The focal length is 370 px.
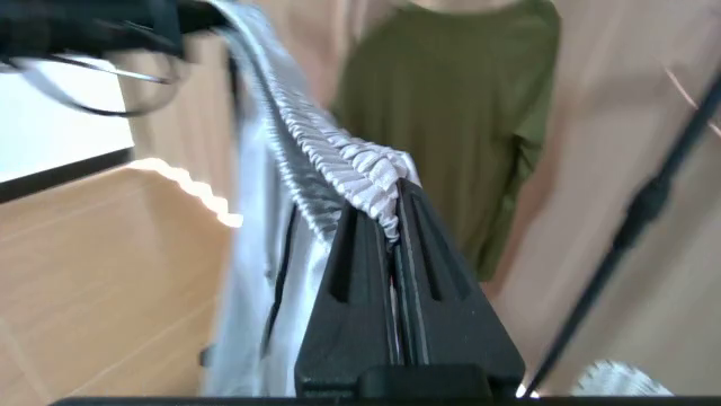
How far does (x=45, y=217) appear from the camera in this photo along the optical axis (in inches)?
59.67

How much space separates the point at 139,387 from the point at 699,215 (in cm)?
131.8

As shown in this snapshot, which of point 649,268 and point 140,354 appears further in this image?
point 140,354

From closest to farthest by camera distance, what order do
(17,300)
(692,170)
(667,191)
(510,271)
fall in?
(667,191)
(692,170)
(510,271)
(17,300)

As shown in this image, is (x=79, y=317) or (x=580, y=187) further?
(x=79, y=317)

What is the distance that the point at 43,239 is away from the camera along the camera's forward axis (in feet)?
4.639

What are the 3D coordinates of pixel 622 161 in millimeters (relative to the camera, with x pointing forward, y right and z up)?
(633, 457, 76)

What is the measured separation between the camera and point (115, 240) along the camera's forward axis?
55.92 inches

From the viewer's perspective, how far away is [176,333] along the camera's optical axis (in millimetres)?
1120

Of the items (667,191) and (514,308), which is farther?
(514,308)

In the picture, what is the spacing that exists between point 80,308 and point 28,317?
0.475 ft

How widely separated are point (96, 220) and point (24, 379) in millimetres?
699

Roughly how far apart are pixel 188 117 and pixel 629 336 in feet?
4.474

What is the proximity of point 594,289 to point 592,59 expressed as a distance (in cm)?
36.3

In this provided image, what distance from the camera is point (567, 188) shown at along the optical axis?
704 millimetres

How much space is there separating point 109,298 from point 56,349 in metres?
0.198

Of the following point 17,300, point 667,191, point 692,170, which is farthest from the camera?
point 17,300

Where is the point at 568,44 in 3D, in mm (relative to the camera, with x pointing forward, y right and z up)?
(590, 338, 262)

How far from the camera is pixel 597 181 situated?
2.195 ft

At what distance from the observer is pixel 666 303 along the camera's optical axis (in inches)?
28.13

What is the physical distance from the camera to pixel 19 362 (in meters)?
1.019

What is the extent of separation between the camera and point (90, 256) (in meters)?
1.353

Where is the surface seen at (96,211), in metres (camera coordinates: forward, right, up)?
(1.557, -1.144, -0.028)
